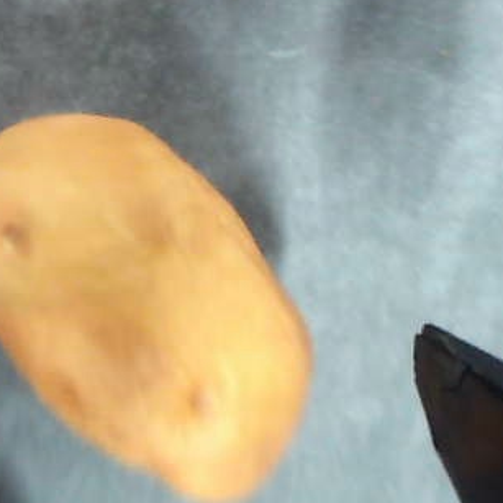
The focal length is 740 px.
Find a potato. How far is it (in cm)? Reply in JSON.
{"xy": [125, 287], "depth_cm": 14.7}
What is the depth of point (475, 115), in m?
0.221
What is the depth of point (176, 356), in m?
0.149
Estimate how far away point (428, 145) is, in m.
0.219
